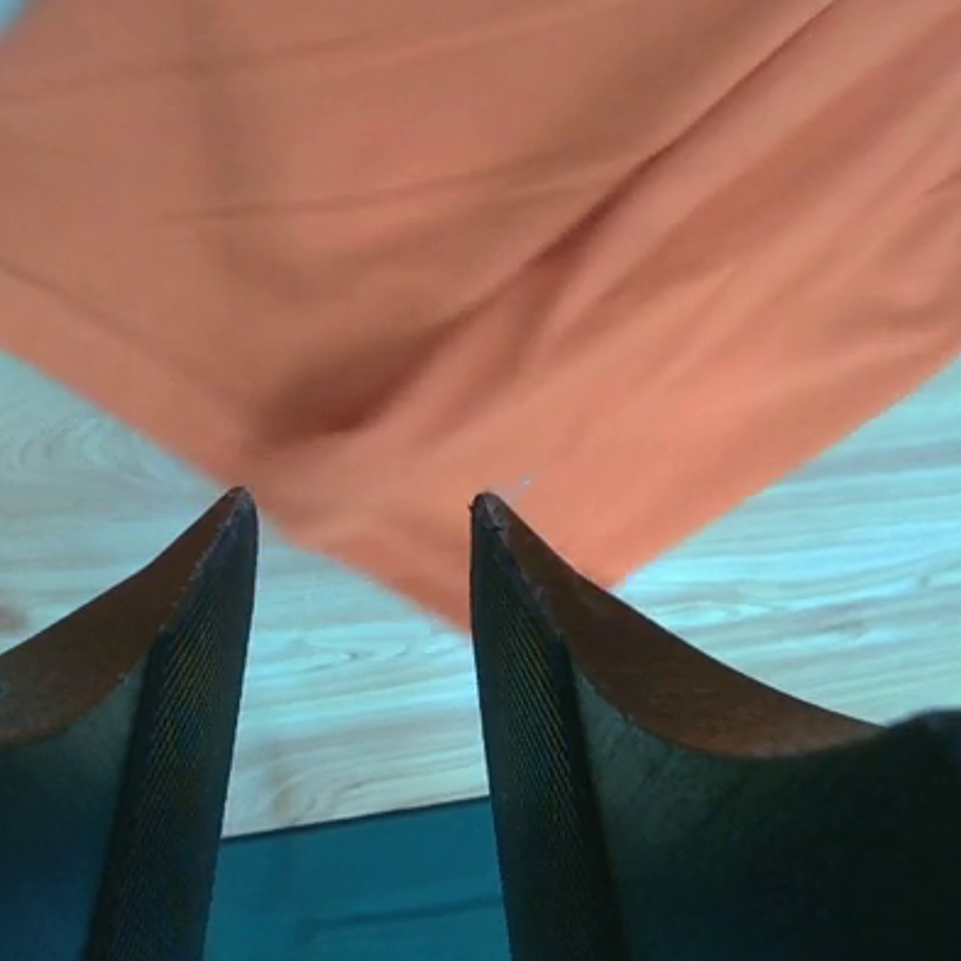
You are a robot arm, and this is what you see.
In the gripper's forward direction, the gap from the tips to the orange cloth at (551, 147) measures 0.09 metres.
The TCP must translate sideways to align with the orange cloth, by 0.04 metres right.
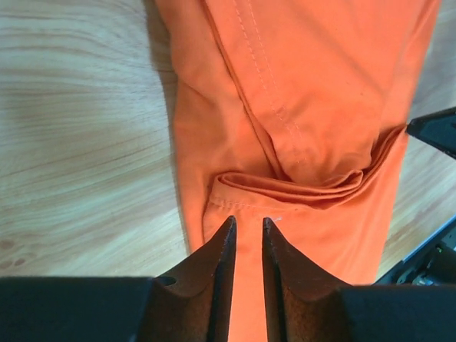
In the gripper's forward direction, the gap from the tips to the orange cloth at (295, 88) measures 0.07 metres.
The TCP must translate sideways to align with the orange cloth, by 0.03 metres right.
